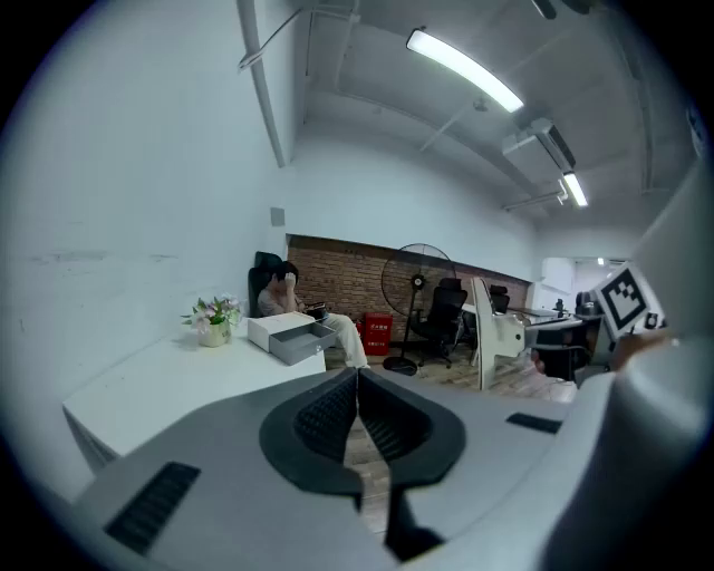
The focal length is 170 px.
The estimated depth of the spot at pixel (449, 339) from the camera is 193.4 cm.
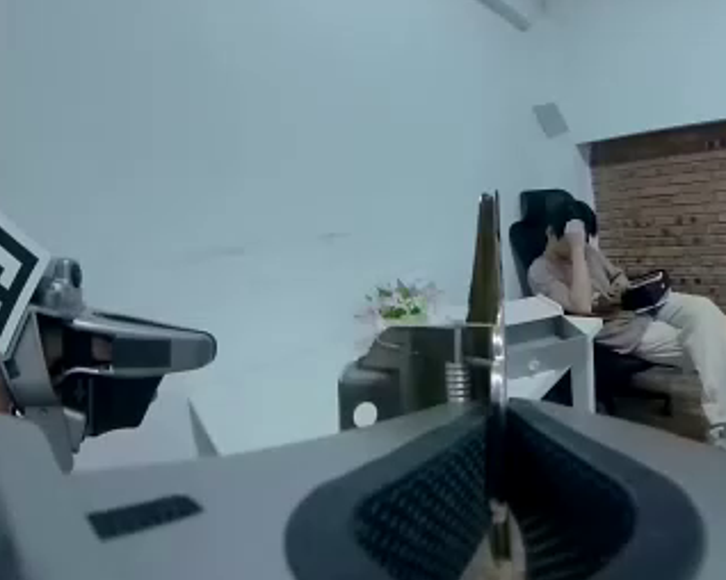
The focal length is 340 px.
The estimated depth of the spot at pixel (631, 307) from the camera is 108.7 cm.
